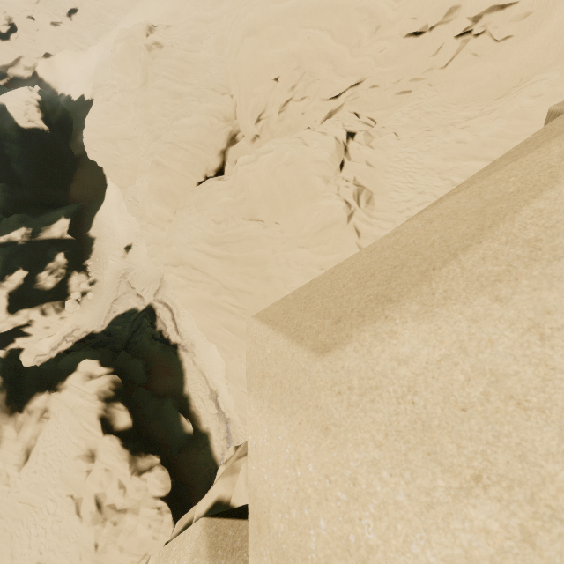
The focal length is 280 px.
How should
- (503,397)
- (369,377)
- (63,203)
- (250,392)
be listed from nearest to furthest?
(503,397), (369,377), (250,392), (63,203)

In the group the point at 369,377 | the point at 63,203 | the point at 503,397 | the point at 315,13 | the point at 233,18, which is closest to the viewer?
the point at 503,397

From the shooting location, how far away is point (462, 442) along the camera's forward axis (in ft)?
1.19

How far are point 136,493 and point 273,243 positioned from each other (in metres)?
20.3

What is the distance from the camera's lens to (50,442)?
2148cm

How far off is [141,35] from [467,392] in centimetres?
3836

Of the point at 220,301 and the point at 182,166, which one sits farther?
the point at 182,166

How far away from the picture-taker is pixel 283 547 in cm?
57

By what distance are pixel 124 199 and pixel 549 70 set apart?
1834 inches

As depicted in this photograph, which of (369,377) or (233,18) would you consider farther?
(233,18)

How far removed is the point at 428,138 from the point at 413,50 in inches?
205

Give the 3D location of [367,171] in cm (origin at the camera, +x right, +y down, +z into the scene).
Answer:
(395, -508, 1295)

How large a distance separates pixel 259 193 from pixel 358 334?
16.7m

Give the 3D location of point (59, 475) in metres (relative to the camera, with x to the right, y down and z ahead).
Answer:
(-15.99, 13.90, 20.27)

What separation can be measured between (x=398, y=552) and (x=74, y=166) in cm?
6453

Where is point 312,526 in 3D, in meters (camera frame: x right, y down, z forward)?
(0.05, 0.42, 0.49)

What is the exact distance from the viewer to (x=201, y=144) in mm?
21344

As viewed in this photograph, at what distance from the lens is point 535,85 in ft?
37.0

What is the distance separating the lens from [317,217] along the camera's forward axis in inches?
514

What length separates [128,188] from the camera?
112 feet

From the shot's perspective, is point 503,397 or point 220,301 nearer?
point 503,397

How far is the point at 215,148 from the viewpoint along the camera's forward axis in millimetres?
21250

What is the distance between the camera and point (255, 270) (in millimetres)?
17281
